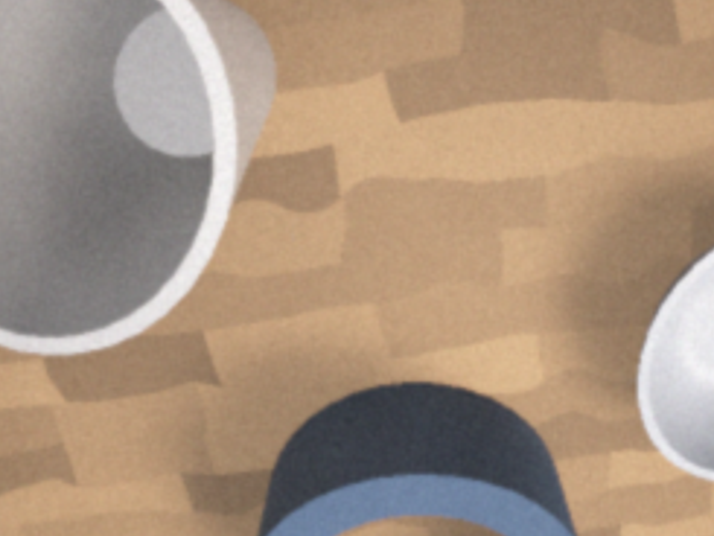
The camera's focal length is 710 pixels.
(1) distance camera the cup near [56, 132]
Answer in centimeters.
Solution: 15.8 cm
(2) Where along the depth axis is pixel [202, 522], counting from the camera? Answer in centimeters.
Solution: 24.3 cm
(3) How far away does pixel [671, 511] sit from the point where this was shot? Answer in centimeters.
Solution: 23.2 cm
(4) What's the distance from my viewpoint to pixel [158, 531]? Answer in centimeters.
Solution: 24.6 cm
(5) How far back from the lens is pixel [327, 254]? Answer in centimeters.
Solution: 20.4 cm
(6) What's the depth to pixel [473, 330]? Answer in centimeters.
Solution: 21.0 cm
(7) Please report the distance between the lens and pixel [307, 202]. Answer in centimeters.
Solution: 19.9 cm
